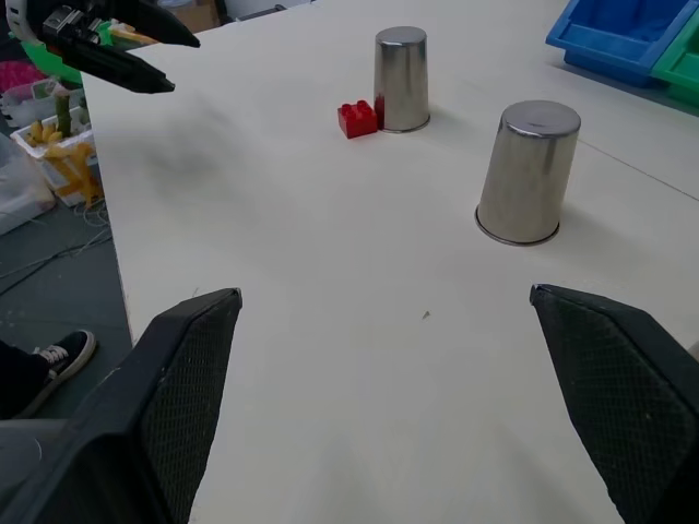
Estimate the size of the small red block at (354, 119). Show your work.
Real size ≈ 3.5 cm
Endpoints: (340, 123), (375, 114)
Size in the image = √((375 - 340)² + (123 - 114)²) = 36 px
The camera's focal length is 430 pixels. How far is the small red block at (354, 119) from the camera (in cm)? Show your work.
Distance from the camera = focal length · real size / size in the image = 430 · 3.5 / 36 = 41.8 cm
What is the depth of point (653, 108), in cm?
42.2
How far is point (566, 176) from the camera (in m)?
0.284
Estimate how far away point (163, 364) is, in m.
0.065
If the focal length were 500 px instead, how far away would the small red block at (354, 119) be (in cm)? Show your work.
Distance from the camera = focal length · real size / size in the image = 500 · 3.5 / 36 = 48.6 cm
